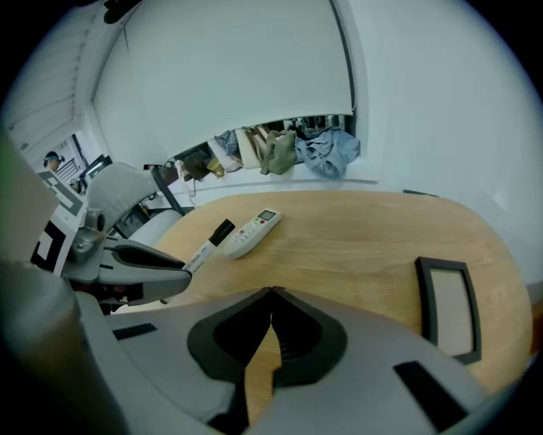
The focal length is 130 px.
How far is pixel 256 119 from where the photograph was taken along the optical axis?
0.757 m

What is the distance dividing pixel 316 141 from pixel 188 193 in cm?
112.7

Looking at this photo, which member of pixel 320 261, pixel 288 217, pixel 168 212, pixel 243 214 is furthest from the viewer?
pixel 168 212

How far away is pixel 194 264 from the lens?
5.71 inches

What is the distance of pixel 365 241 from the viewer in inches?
7.20

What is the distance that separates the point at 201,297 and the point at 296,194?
298mm

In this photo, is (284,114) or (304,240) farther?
(284,114)

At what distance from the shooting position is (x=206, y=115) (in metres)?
0.795

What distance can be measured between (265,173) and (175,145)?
1105 mm

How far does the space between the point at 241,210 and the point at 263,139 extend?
66.9cm

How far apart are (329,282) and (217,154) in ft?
2.930

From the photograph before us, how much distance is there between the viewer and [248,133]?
69.4 centimetres

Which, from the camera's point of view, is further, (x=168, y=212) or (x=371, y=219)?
(x=168, y=212)

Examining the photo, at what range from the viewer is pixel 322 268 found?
169mm

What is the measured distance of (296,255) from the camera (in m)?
0.196

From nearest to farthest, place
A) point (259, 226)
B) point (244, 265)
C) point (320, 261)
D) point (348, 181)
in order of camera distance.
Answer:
point (320, 261) < point (244, 265) < point (259, 226) < point (348, 181)

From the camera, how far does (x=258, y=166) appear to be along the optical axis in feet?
2.526

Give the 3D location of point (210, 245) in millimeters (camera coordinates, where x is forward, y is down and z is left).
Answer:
(157, 35, 78)

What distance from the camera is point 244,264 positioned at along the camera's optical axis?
204mm

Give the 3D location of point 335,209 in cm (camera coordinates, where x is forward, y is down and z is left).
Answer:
(25.6, -1.7, -13.1)

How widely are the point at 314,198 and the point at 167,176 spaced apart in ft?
5.118

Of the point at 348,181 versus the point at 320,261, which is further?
the point at 348,181

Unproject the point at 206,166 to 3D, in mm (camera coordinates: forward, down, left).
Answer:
(988, -424, 538)
